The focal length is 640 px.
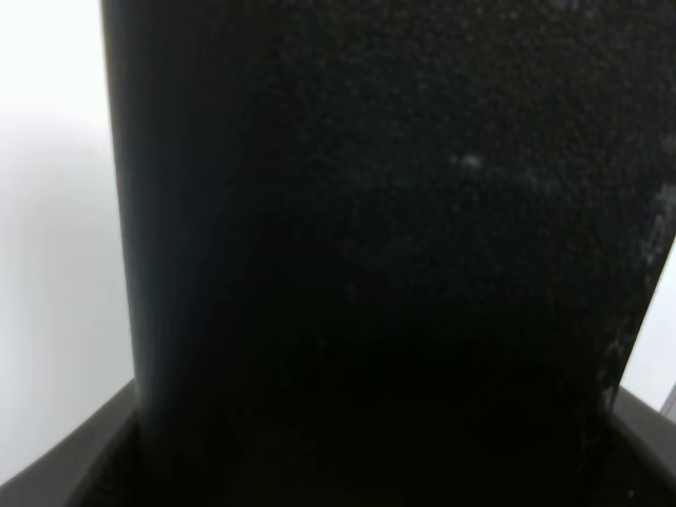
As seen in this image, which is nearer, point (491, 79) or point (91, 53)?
point (491, 79)

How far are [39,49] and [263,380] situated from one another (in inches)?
9.49

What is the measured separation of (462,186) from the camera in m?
0.08

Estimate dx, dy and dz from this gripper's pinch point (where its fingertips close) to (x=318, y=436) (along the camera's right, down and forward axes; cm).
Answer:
(-0.7, -0.3, -3.0)

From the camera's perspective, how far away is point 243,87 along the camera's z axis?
0.07 metres

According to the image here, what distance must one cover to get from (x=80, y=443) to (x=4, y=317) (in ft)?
0.72

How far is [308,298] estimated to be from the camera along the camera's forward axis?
0.08 m

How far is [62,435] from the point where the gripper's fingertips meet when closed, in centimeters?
21.4

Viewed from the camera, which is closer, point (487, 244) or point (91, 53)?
point (487, 244)

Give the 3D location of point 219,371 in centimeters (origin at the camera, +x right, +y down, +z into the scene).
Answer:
(-1.6, 1.5, 8.6)

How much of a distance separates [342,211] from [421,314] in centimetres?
1.7

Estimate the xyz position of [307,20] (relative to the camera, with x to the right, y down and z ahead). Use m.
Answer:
(-0.004, -0.025, 0.068)

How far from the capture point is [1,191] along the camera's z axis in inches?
10.88

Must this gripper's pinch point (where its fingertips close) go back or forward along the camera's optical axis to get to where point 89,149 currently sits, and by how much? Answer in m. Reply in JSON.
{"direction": "forward", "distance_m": 0.155}

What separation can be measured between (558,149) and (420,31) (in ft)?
0.07

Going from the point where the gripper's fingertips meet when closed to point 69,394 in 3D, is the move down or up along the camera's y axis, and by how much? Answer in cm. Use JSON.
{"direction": "down", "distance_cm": 3.3}

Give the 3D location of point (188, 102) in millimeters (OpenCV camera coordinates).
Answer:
(-17, -17, 71)

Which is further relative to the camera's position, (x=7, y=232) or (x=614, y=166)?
(x=7, y=232)

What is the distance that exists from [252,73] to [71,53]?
235 mm

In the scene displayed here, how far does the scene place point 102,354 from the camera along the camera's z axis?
282 mm

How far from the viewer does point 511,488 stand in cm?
9.5

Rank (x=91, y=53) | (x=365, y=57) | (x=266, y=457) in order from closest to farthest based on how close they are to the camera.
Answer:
1. (x=365, y=57)
2. (x=266, y=457)
3. (x=91, y=53)

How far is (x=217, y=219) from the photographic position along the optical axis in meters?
0.08

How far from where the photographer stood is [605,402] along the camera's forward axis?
3.54 inches

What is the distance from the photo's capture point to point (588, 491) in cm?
9.5

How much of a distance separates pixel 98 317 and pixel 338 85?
0.24 metres

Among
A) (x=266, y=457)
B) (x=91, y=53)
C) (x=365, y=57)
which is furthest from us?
(x=91, y=53)
